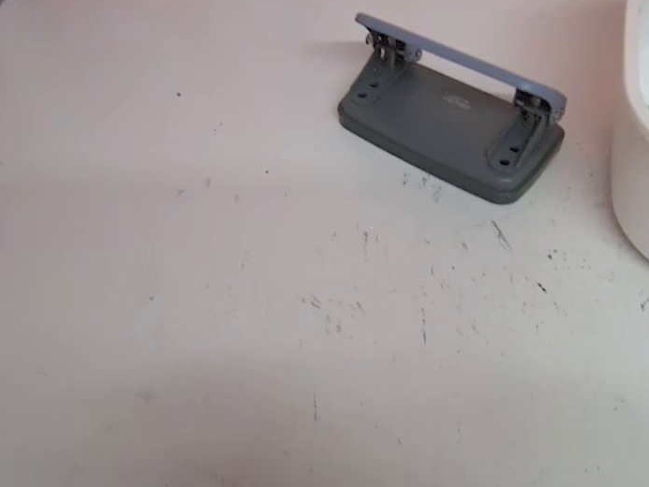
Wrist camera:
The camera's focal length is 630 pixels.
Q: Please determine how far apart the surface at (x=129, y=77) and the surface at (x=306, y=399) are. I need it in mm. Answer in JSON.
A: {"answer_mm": 221}
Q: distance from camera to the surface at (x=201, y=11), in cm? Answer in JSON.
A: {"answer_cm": 40.5}
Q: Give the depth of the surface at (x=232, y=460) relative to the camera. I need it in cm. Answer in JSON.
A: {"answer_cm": 22.4}
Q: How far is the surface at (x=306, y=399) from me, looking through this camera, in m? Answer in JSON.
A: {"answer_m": 0.235}
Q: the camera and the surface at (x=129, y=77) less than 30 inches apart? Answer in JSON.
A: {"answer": true}
